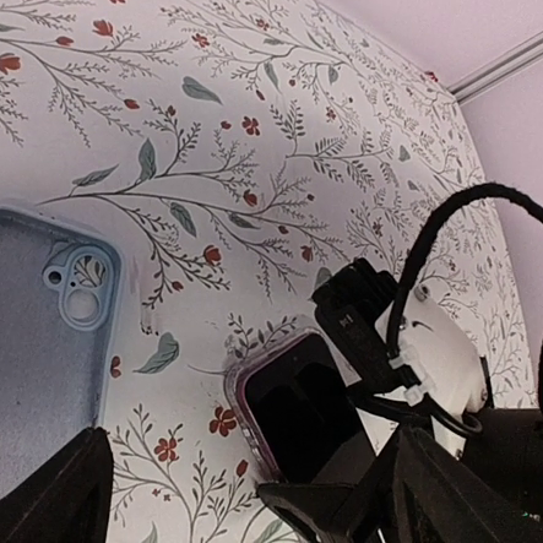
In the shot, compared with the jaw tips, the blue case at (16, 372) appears higher.
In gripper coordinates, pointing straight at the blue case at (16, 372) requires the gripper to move down.
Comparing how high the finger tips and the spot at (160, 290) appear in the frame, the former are lower.
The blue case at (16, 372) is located 11.7 centimeters from the end effector's fingertips.
